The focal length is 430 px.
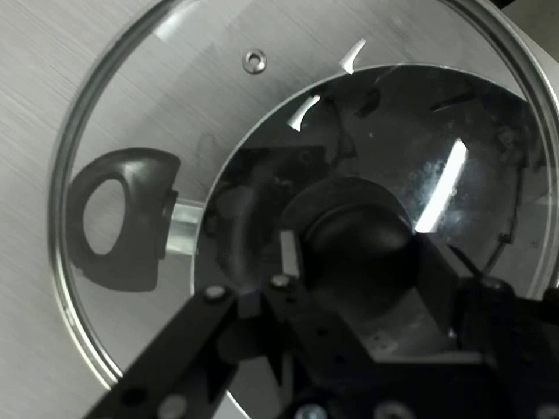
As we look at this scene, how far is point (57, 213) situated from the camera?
7.60 inches

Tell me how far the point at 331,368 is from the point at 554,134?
0.191 metres

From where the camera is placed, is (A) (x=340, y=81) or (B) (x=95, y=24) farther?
(B) (x=95, y=24)

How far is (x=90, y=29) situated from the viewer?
0.326m

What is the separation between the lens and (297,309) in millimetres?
111

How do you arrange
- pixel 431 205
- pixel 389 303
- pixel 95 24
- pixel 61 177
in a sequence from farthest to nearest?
pixel 95 24
pixel 431 205
pixel 61 177
pixel 389 303

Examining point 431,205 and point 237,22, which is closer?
point 431,205

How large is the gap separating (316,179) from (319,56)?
0.168 metres

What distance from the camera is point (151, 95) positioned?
1.095 ft

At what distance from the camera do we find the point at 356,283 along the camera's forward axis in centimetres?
15.9

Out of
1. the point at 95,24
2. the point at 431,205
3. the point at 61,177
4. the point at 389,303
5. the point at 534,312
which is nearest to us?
the point at 534,312

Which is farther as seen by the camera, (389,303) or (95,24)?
(95,24)

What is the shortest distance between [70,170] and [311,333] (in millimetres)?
146

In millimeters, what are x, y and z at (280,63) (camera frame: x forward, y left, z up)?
(335, -1, 115)

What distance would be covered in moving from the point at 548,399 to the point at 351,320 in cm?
8.8

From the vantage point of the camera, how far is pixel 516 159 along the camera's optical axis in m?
0.217

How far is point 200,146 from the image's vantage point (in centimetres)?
33.9

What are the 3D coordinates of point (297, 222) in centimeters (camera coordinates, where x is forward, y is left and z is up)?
(17.2, -0.7, -0.5)

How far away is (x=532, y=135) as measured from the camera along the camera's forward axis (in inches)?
8.44

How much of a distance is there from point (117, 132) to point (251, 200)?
7.18 inches

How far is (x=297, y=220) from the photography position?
172 mm

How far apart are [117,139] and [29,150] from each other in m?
0.068

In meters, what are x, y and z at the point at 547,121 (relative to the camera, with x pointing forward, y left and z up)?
(0.211, -0.132, 0.043)
